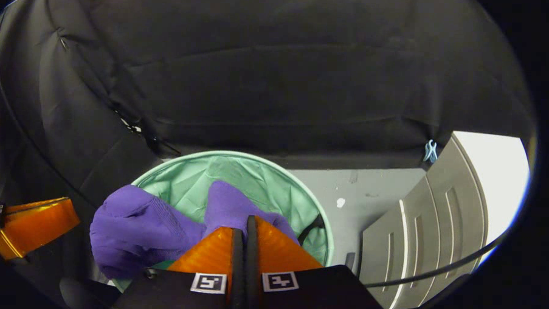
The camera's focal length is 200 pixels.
Prompt: Camera-to-grey floor at pixel (367, 191) range?
Response: 101 centimeters

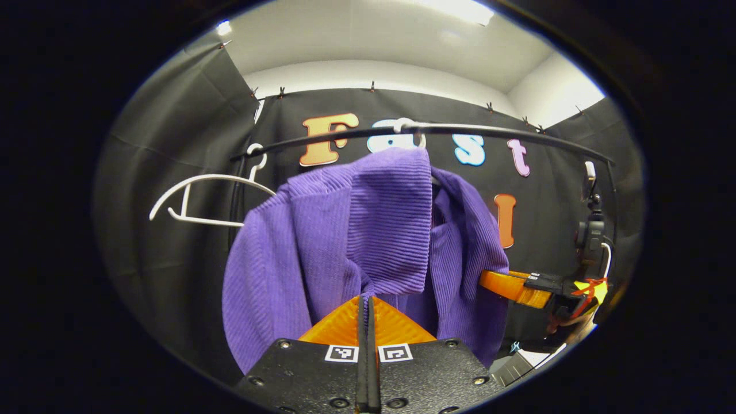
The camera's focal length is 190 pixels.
Prompt: Camera-to-black rail at pixel (489, 131) range?
Response: 20 centimeters

